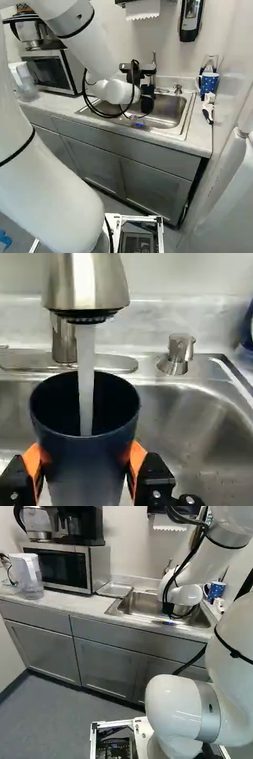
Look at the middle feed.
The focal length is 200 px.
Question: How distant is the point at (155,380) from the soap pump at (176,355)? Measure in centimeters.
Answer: 5 cm.

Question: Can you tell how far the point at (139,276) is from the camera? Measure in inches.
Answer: 16 in.

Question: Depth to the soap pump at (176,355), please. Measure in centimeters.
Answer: 37 cm.

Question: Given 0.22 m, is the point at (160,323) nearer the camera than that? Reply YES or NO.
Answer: NO.

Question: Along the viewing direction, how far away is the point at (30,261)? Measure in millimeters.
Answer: 362 mm.

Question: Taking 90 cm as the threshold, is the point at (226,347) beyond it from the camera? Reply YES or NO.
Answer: NO.

